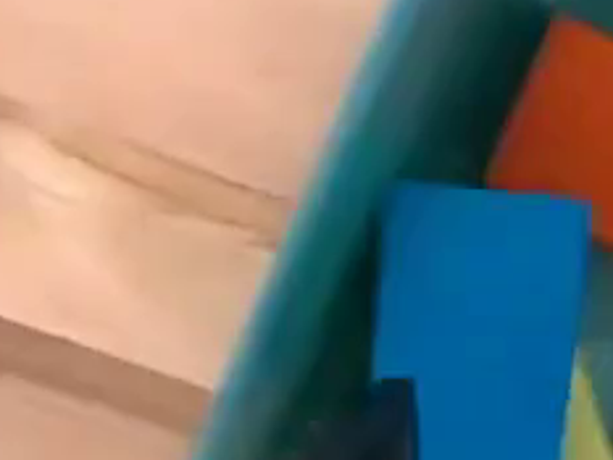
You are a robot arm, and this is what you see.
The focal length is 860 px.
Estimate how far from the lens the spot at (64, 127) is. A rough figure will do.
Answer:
About 17 centimetres
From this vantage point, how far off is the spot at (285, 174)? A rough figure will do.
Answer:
About 16 centimetres
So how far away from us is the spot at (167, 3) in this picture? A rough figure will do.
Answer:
About 16 centimetres
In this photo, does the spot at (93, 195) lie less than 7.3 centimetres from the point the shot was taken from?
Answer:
No
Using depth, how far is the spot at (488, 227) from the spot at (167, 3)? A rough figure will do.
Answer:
About 7 centimetres
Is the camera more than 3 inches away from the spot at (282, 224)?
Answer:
Yes
